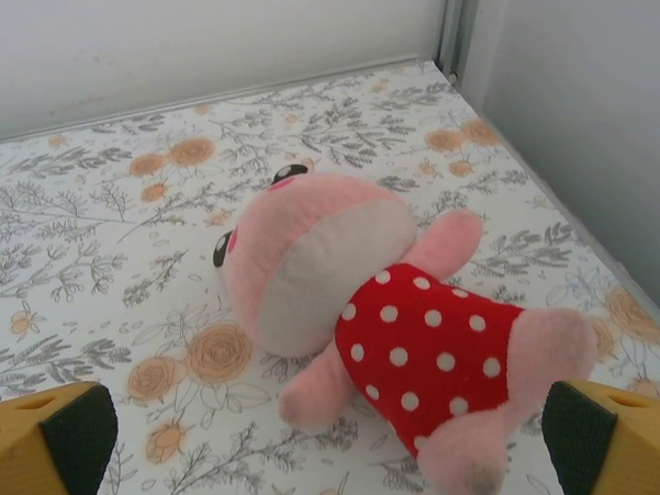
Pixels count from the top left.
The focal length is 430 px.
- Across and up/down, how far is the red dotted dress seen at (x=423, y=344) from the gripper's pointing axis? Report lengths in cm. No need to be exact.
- Right: 4cm, then down: 5cm
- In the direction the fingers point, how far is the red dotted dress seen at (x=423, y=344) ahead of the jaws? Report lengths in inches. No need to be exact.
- About 3in
